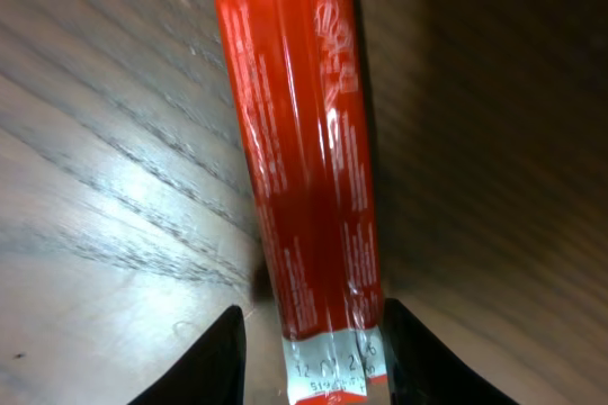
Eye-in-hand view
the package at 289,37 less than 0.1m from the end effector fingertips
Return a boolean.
True

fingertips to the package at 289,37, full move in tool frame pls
0.003m left, 0.070m up and 0.014m forward

